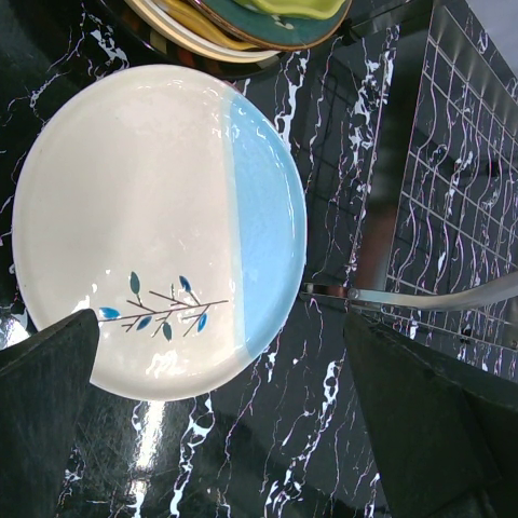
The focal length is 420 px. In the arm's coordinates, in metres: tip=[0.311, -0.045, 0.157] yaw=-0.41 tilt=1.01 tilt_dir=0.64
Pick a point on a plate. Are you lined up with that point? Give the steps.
Plate: at (160, 207)
Where the gripper would land if lowered vertically: (99, 288)
Error right in the image ~ 0.038 m
Error up in the image ~ 0.048 m
Image right, in the arm's axes = (cos(yaw), sin(yaw)) = (cos(-0.41), sin(-0.41)) = (0.917, -0.399)
Image up, in the arm's axes = (-sin(yaw), cos(yaw)) = (0.399, 0.917)
Move = error right * image right + error up * image up = 0.038 * (0.917, -0.399) + 0.048 * (0.399, 0.917) = (0.054, 0.029) m
Target = tip + move = (0.311, -0.045) + (0.054, 0.029) = (0.365, -0.016) m
Length of the move = sqrt(0.054**2 + 0.029**2) = 0.061 m
Lined up (within 0.02 m)? 0.061 >= 0.02, so no
